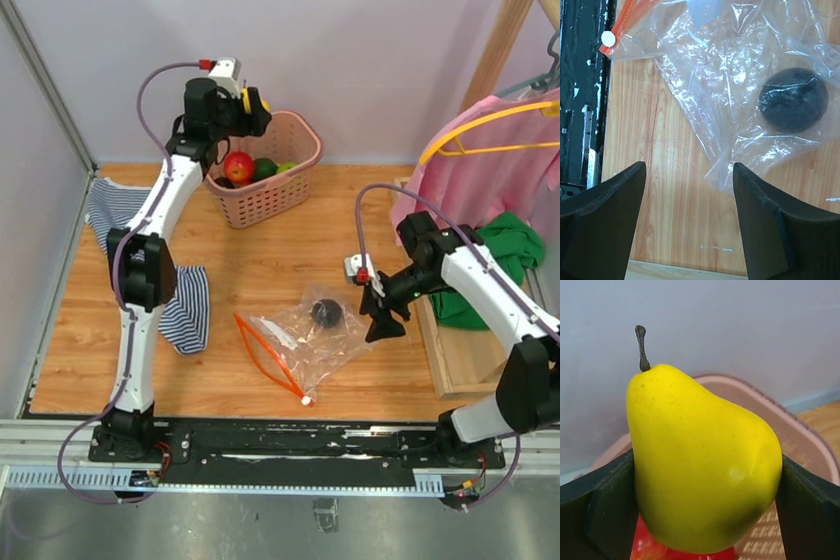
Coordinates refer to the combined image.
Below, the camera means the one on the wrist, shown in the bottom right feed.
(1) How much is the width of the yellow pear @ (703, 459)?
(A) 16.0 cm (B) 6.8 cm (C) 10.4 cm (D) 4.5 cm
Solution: (B) 6.8 cm
